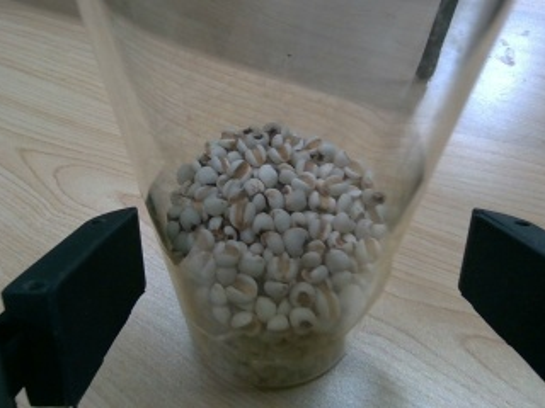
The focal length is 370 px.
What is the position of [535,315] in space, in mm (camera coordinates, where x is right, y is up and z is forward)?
(53, -23, 75)

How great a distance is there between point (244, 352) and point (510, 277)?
0.07 m

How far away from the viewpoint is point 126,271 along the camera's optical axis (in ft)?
0.29

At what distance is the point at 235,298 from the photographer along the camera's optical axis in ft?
0.29

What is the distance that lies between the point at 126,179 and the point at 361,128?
0.433 feet

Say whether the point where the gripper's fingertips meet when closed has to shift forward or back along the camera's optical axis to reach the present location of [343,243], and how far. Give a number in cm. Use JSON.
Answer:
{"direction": "back", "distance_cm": 1.8}

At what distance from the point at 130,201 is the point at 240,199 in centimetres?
9.5

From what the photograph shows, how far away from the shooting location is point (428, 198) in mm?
180

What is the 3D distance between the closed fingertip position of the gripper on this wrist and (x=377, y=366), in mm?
58

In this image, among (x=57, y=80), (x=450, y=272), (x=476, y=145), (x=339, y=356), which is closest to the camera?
(x=339, y=356)

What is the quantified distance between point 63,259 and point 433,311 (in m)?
0.13

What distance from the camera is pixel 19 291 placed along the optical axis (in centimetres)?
6.0

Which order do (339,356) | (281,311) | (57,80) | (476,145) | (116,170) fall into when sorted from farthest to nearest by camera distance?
(57,80) → (476,145) → (116,170) → (339,356) → (281,311)

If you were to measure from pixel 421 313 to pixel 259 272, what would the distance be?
81 mm

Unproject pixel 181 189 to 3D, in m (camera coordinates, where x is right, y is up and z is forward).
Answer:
(-0.021, 0.003, 0.087)

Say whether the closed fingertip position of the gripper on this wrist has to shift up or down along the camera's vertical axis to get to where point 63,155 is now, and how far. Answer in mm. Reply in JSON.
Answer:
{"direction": "up", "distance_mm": 32}

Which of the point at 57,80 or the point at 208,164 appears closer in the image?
the point at 208,164

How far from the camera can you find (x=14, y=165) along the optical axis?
189 mm

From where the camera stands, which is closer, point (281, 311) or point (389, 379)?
point (281, 311)

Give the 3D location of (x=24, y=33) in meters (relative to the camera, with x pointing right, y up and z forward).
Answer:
(-0.198, 0.137, 0.291)

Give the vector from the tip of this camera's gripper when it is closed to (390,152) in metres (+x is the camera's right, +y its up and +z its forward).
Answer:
(0.057, 0.035, 0.089)

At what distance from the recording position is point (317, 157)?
0.11 m

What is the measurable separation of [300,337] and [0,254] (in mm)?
135

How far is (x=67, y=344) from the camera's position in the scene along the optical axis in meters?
0.06

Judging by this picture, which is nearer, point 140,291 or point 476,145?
point 140,291

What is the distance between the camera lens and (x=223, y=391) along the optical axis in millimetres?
119

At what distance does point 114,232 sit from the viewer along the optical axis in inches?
3.23
